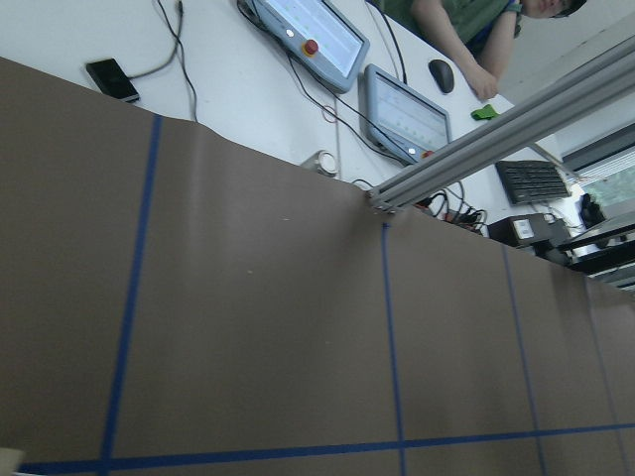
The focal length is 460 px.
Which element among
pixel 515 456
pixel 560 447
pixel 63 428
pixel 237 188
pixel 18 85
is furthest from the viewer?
pixel 560 447

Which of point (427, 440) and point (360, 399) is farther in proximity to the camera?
point (427, 440)

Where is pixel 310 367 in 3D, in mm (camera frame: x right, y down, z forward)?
(-10, 165, 596)

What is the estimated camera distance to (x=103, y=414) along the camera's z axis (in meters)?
0.43

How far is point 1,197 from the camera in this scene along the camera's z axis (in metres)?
0.44

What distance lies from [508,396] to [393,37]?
0.94 meters

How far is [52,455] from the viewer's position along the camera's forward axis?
396mm

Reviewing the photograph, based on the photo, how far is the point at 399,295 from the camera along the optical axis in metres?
0.75

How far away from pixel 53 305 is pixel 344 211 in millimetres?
436

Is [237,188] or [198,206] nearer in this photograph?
[198,206]

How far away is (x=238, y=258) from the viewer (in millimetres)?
584

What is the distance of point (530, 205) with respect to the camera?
143.3 centimetres

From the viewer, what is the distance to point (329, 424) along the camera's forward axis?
586 millimetres

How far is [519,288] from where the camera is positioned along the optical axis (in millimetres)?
1020

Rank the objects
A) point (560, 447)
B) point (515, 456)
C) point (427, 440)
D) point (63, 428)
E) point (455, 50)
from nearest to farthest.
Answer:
point (63, 428) < point (427, 440) < point (515, 456) < point (560, 447) < point (455, 50)

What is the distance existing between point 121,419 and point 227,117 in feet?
1.71

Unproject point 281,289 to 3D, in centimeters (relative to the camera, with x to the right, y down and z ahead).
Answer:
(-4.8, 6.5, 61.0)

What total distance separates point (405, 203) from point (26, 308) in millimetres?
559

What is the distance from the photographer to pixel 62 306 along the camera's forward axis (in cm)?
43.9

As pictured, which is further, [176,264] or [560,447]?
[560,447]

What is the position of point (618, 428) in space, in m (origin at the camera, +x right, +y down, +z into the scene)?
(0.731, 0.459, 1.112)

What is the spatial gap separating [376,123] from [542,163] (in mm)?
869

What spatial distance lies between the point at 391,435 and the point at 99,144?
1.749 feet
